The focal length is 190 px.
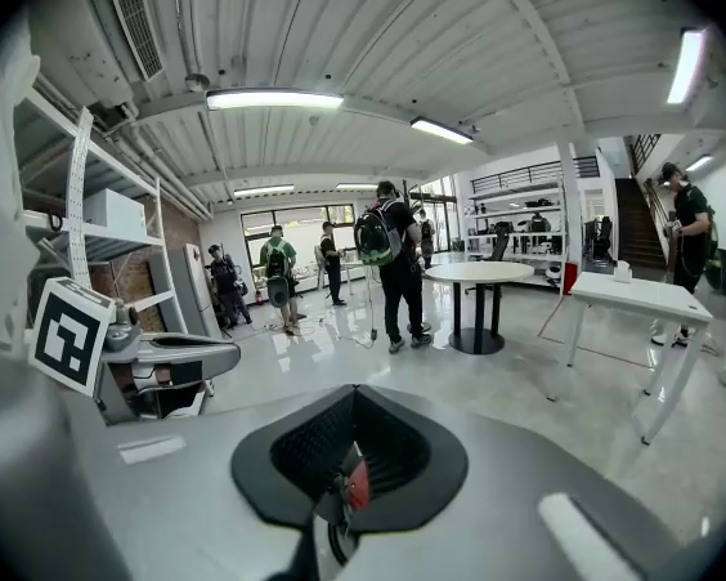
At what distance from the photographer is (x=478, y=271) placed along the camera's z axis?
149.3 cm

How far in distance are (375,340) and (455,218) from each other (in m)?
5.079

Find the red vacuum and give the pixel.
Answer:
[355, 485]

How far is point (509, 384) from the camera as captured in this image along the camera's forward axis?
3.640ft

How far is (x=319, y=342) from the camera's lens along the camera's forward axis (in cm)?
229.6

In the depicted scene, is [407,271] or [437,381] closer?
[437,381]

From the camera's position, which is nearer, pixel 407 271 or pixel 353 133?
pixel 407 271

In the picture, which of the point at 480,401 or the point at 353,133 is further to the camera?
the point at 353,133

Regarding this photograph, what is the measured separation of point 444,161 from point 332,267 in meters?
3.495

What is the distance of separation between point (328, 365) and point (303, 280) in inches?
161.81

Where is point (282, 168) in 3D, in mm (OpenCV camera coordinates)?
(-1468, -2273, 3112)

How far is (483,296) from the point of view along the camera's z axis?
4.709 feet

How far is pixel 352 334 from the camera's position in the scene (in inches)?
94.19

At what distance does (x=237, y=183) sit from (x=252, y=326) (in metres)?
3.024

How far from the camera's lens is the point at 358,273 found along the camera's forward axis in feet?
20.650

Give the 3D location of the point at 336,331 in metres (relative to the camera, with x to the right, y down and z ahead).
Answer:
(-0.351, 0.548, 2.529)

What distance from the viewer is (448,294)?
333.2 centimetres

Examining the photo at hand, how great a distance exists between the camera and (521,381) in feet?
3.578
